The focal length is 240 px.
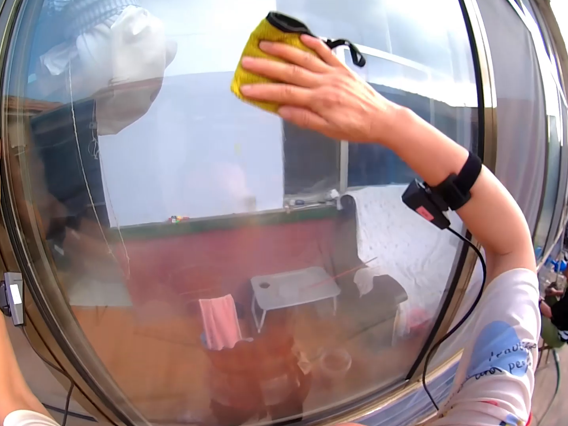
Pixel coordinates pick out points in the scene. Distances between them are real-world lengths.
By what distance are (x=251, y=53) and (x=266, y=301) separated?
1613mm

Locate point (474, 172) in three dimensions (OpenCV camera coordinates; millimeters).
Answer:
(200, -41, 194)

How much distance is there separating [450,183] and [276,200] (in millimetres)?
1440

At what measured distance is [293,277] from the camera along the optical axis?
162.8cm

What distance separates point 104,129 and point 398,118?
52.2 centimetres

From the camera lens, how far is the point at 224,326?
117.8cm

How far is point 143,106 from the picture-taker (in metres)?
0.387

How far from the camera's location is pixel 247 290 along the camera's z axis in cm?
159.7

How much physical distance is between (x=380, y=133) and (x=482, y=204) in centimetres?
13.6

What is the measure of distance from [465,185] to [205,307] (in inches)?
47.94

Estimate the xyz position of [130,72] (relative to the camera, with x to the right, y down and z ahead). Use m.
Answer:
(-0.232, -0.220, 0.275)

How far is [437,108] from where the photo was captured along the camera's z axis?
198.5cm

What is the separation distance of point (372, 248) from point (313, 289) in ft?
1.709

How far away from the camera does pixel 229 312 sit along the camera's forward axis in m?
1.199

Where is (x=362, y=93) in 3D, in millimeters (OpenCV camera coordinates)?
(85, -125, 226)

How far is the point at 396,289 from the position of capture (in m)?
1.279

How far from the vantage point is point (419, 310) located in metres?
1.402

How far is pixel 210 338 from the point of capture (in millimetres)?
1148
